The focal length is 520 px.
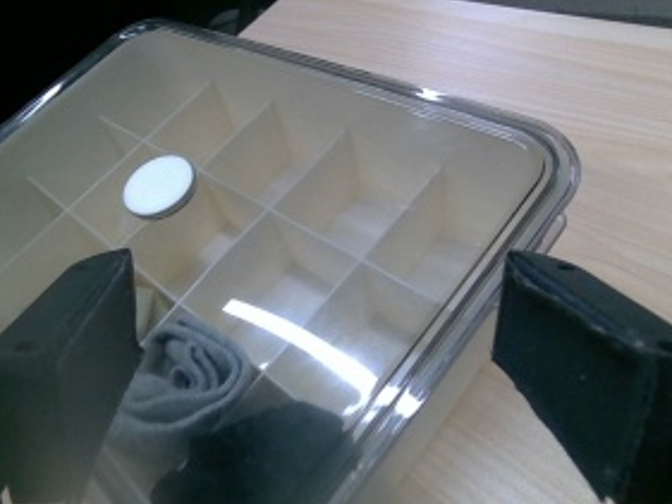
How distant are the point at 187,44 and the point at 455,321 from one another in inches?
9.95

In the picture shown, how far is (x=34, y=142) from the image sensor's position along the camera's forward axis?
309mm

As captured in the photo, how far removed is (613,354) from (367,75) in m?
0.201

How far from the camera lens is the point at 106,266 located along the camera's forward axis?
0.277ft

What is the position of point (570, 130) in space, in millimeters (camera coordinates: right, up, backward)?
(131, 69, -312)

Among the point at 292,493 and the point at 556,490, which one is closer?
the point at 292,493

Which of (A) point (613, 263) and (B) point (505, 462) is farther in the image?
(A) point (613, 263)

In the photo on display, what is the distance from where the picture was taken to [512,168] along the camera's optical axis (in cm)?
22.1

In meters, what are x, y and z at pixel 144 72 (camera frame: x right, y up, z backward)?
(-0.132, 0.124, -0.342)

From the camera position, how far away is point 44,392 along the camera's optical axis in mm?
61

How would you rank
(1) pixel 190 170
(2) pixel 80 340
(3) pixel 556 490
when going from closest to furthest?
(2) pixel 80 340
(3) pixel 556 490
(1) pixel 190 170

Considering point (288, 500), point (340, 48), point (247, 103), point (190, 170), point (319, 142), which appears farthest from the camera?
point (340, 48)

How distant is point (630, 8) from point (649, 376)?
156.5cm

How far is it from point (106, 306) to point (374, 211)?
0.230 m

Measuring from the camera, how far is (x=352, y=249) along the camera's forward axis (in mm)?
286

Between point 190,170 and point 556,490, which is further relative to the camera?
point 190,170

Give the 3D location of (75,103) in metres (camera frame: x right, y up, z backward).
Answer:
(-0.171, 0.098, -0.320)

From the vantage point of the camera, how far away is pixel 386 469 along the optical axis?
7.02 inches

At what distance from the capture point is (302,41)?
1.392 feet

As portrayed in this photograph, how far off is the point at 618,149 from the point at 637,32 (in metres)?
0.102

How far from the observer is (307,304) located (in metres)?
0.271

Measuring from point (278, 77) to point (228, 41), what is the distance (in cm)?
4.3

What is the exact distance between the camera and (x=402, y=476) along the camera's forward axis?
0.212m
